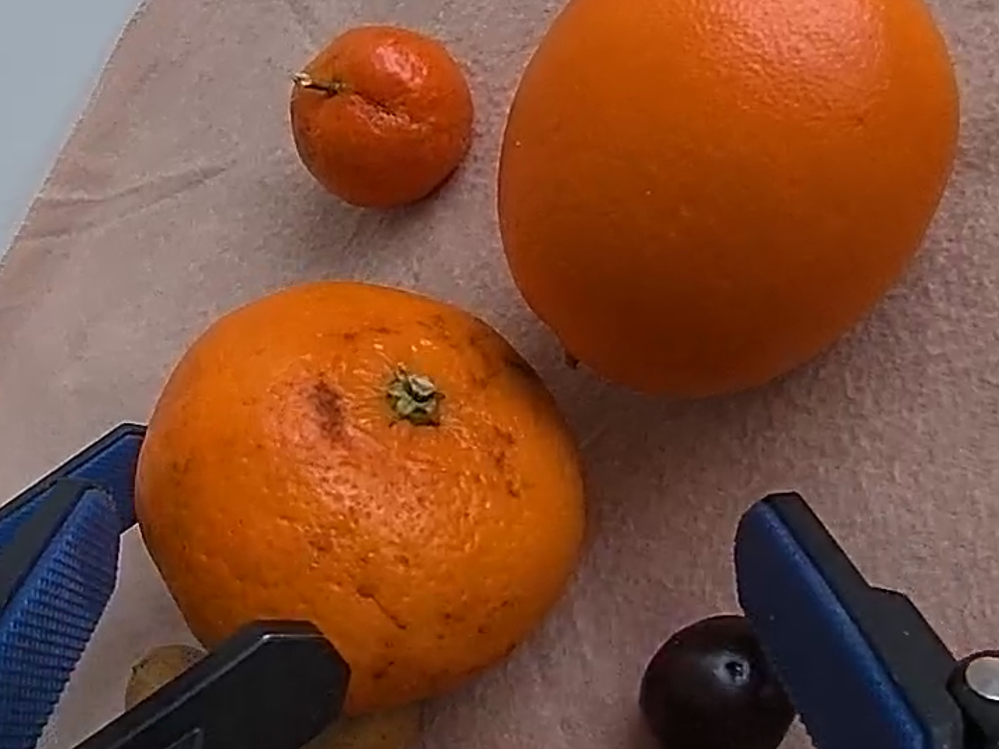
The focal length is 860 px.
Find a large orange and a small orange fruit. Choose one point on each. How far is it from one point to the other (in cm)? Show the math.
Large orange: at (726, 160), depth ≈ 9.9 cm
Small orange fruit: at (379, 110), depth ≈ 17.9 cm
Difference across the image ≈ 5.0 cm
Depth difference = 17.9 - 9.9 = 8.0 cm
Straight-line distance = √(difference across the image² + depth difference²) = √(5.0² + 8.0²) = 9.4 cm
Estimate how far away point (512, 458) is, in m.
0.120
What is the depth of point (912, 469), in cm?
11.5
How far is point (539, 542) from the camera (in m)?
0.118
